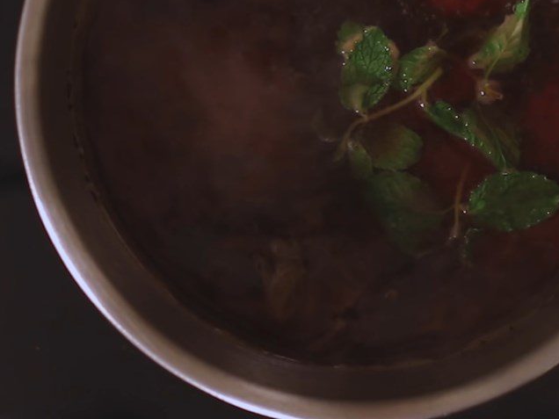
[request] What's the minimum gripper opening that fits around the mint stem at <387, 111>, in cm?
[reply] roughly 0.2 cm
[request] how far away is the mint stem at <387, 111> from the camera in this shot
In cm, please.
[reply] roughly 37.3 cm
